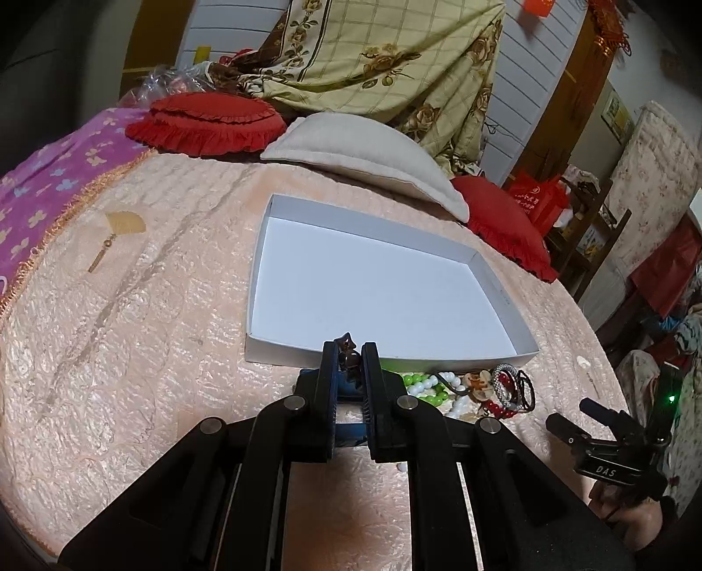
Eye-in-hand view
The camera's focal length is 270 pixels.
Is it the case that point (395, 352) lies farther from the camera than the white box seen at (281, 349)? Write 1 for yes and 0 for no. 1
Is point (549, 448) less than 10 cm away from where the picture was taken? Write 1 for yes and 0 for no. 0
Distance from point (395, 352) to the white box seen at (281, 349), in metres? Around 0.11 m.
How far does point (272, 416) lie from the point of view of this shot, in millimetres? Somewhere near 72 mm.
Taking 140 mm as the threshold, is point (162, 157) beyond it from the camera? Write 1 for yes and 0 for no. 1
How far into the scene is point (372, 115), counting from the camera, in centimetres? 78 cm, roughly.
